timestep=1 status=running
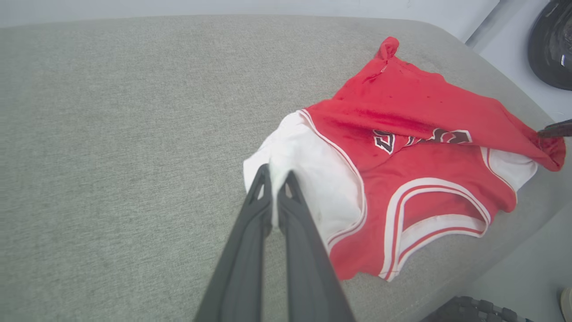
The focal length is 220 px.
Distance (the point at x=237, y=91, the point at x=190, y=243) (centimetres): 17
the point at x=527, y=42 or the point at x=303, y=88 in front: point at x=303, y=88
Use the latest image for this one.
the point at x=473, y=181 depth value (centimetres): 25
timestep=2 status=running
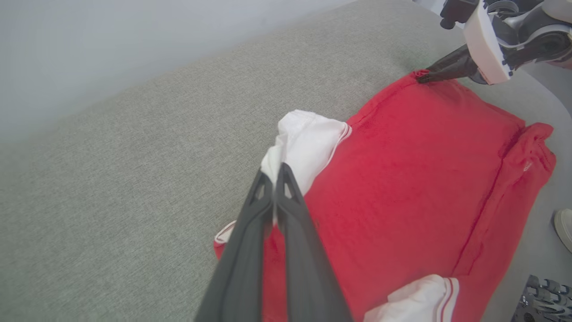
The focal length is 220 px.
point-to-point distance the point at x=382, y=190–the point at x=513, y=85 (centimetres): 40
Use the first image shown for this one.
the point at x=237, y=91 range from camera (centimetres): 26
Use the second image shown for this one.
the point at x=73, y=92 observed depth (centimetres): 41
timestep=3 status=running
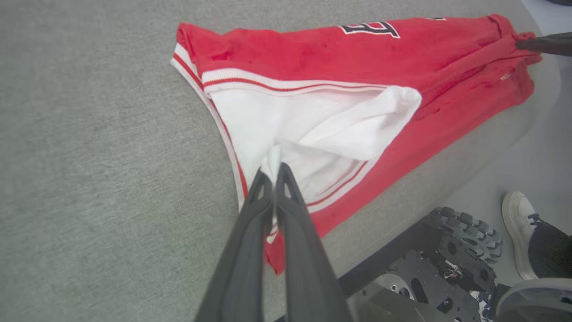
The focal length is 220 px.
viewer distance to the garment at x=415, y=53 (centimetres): 23
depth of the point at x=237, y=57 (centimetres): 17
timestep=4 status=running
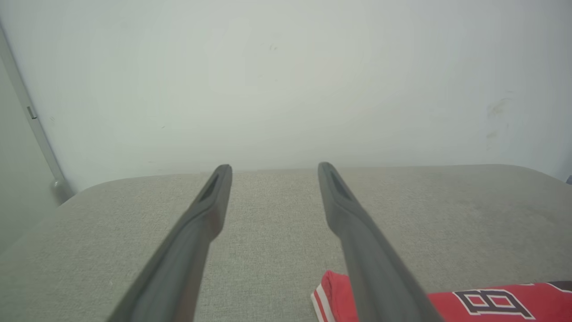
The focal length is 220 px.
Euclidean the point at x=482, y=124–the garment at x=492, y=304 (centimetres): 72
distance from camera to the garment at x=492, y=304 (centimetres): 21
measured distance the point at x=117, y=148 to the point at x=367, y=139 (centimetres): 77
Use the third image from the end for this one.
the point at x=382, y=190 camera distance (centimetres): 24
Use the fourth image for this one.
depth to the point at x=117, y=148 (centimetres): 64
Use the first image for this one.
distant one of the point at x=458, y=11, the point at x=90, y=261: point at x=458, y=11
